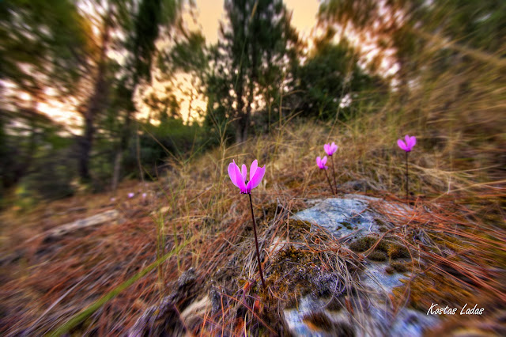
Along the camera's viewing axis, the pink cyclamen flower located at x=242, y=176 is 167 mm out.
Along the camera's viewing axis, the flower stem located at x=257, y=244 is 151 mm out.
Along the camera's viewing axis, the moss patch located at x=379, y=248 is 179 mm out.
Along the camera's viewing axis, pixel x=326, y=287 is 150 mm out.
Along the camera's viewing axis, pixel x=223, y=275 is 200 mm out.
